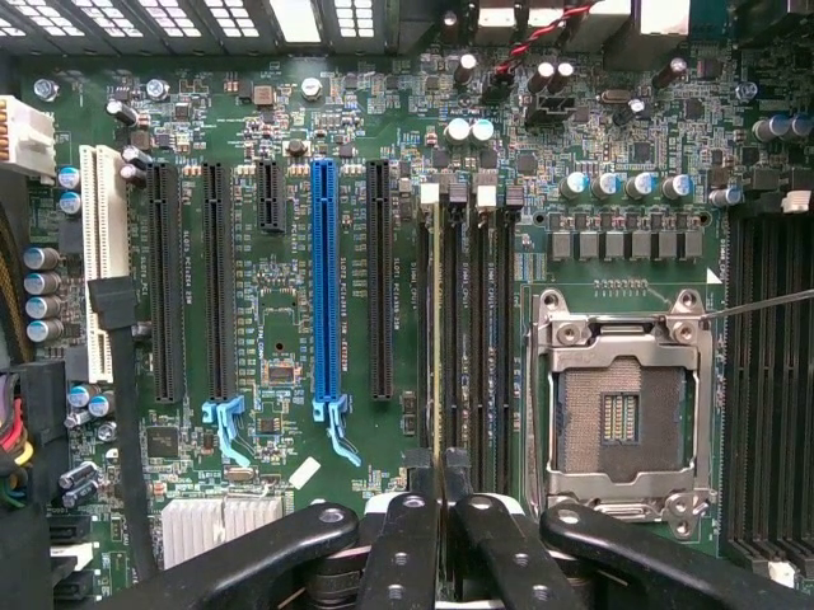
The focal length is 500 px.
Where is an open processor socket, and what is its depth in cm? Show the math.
Location: (622, 413)
Opposite edges: (529, 414), (711, 414)
Apparent size = 711 − 529 = 182 px
Actual size ≈ 7.5 cm
Depth = focal length × actual size ÷ apparent size = 500 × 7.5 ÷ 182 = 20.6 cm
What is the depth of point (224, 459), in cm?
19.9
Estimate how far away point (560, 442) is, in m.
0.199
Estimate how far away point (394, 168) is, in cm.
19.5
